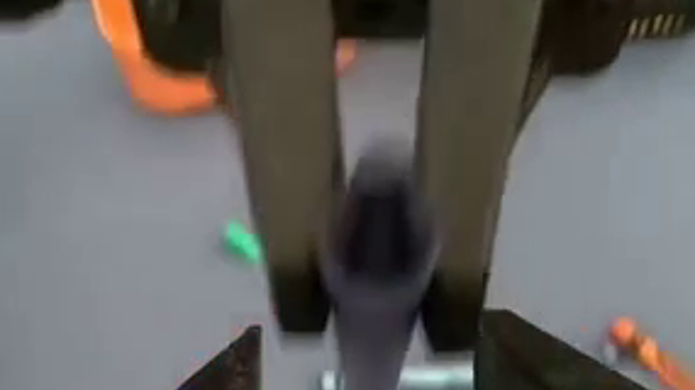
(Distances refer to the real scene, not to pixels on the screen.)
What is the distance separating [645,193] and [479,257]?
1.191 ft

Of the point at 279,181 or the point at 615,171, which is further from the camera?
the point at 615,171

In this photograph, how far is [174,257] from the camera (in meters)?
0.390

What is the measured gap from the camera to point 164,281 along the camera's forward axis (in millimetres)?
379

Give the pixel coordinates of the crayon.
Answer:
(371,266)

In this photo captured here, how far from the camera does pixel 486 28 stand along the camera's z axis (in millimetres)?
84

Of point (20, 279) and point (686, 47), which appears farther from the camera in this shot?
point (686, 47)

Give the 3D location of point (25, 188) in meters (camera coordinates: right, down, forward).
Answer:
(-0.178, -0.003, 0.420)

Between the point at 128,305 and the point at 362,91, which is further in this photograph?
the point at 362,91

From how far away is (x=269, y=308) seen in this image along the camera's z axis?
1.213ft

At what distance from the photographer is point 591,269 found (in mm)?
386

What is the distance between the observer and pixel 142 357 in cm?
35.1

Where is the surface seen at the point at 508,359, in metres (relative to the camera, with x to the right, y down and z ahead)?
(0.018, 0.019, 0.092)

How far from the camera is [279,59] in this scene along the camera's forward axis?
3.31 inches

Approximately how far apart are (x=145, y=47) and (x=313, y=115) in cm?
5.3

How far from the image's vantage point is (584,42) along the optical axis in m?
0.125

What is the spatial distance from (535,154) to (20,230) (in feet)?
0.909

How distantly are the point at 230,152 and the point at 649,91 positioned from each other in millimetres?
243
